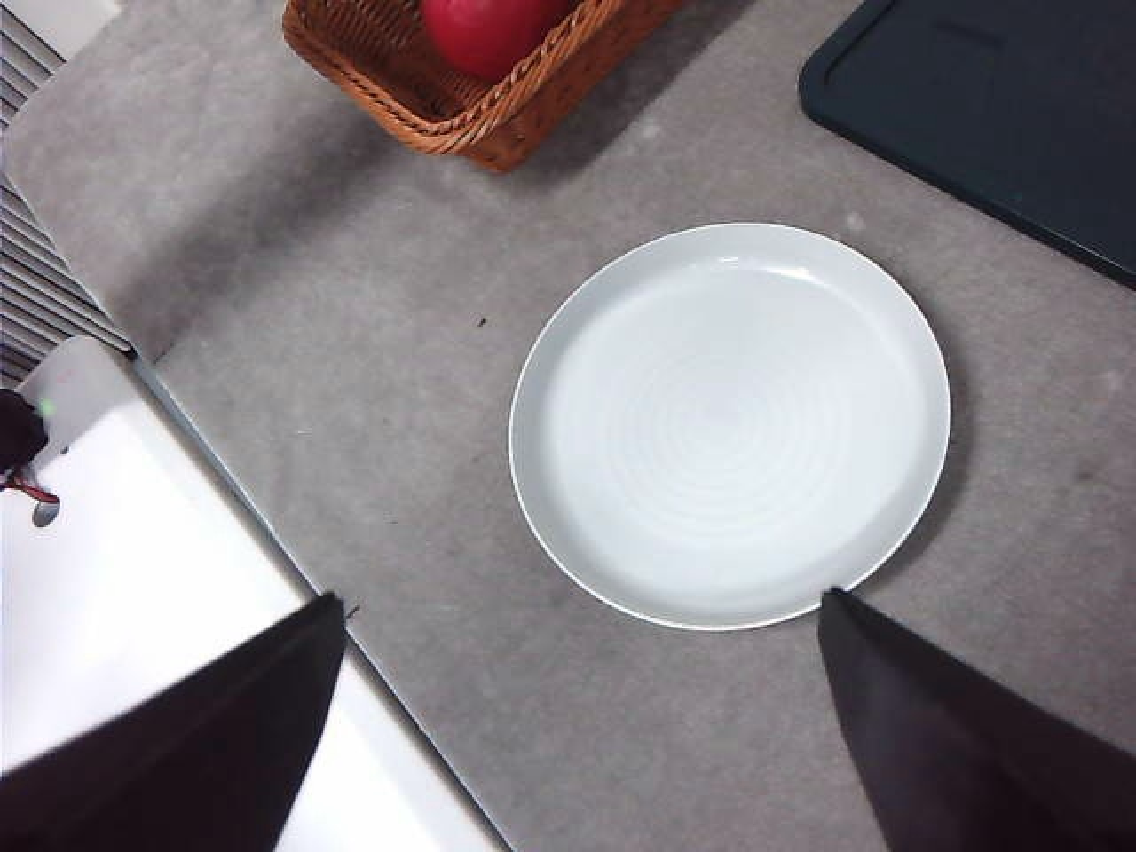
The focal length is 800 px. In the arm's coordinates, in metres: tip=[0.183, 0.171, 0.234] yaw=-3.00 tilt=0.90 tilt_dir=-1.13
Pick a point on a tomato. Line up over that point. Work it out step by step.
Tomato: pixel (483, 29)
Going straight down, the gripper lands at: (777, 746)
Error right in the image ≈ -0.104 m
Error up in the image ≈ 0.343 m
Image right, in the arm's axes = (cos(yaw), sin(yaw)) = (cos(-3.00), sin(-3.00)) = (-0.990, -0.141)
Image up, in the arm's axes = (-sin(yaw), cos(yaw)) = (0.141, -0.990)
Move = error right × image right + error up × image up = -0.104 × (-0.990, -0.141) + 0.343 × (0.141, -0.990) = (0.151, -0.325) m
Target = tip + move = (0.183, 0.171) + (0.151, -0.325) = (0.334, -0.154) m
Length of the move = √(0.151² + (-0.325)²) = 0.358 m
Already lined up (within 0.02 m)? 0.358 ≥ 0.02, so no
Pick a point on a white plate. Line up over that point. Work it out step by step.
White plate: pixel (732, 423)
Going straight down, the gripper lands at: (777, 746)
Error right in the image ≈ -0.004 m
Error up in the image ≈ 0.130 m
Image right, in the arm's axes = (cos(yaw), sin(yaw)) = (cos(-3.00), sin(-3.00)) = (-0.990, -0.141)
Image up, in the arm's axes = (-sin(yaw), cos(yaw)) = (0.141, -0.990)
Move = error right × image right + error up × image up = -0.004 × (-0.990, -0.141) + 0.130 × (0.141, -0.990) = (0.022, -0.128) m
Target = tip + move = (0.183, 0.171) + (0.022, -0.128) = (0.205, 0.043) m
Length of the move = √(0.022² + (-0.128)²) = 0.130 m
Already lined up (within 0.02 m)? 0.130 ≥ 0.02, so no
